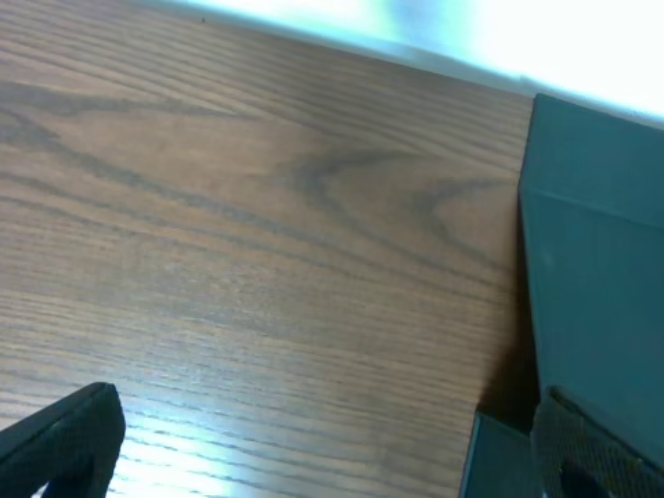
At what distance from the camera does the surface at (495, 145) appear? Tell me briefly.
Measured from the camera, the surface at (495, 145) is 34.0 cm away.
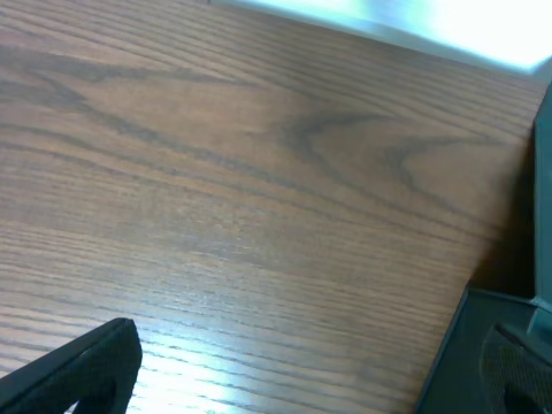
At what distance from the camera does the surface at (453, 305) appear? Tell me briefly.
Measured from the camera, the surface at (453, 305) is 30.8 cm away.
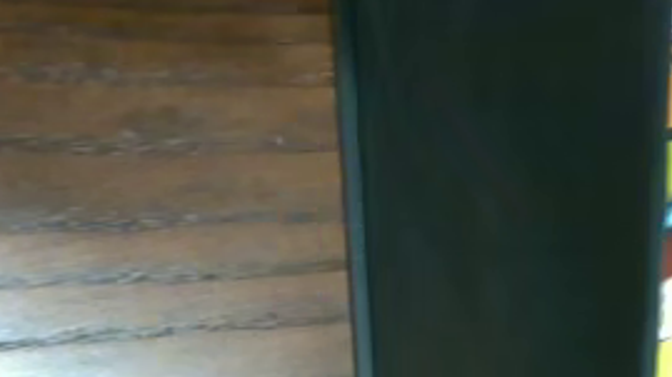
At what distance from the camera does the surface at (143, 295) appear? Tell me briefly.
Measured from the camera, the surface at (143, 295) is 14.2 cm away.
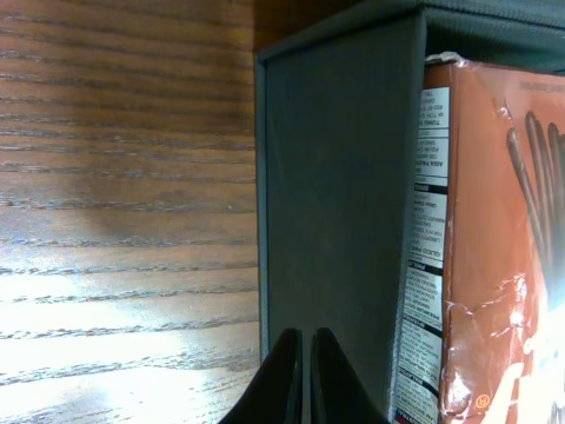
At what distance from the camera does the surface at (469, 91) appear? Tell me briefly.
Measured from the camera, the surface at (469, 91) is 6.9 cm away.
